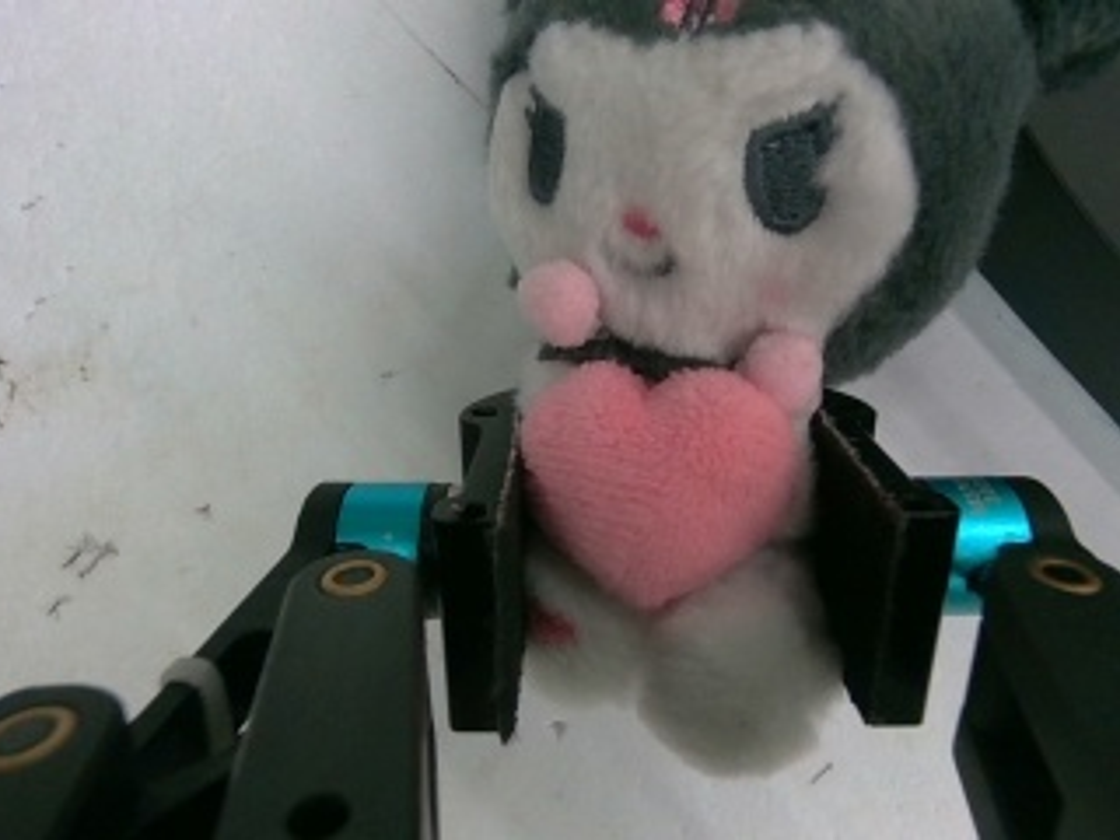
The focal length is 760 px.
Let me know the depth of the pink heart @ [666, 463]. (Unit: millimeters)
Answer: 80
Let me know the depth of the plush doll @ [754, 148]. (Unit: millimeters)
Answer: 74
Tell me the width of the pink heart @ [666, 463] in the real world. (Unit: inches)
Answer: 1.1
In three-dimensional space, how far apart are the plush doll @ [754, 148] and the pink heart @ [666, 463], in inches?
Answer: 1.3
